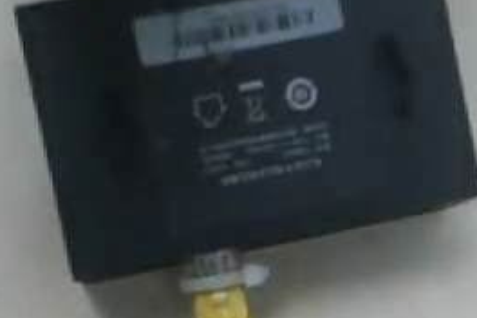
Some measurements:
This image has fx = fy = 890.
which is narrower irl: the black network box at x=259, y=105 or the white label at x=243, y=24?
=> the white label
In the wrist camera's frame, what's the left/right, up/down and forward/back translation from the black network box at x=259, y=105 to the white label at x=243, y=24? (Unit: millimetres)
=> 3 mm to the left, 16 mm up, 0 mm forward
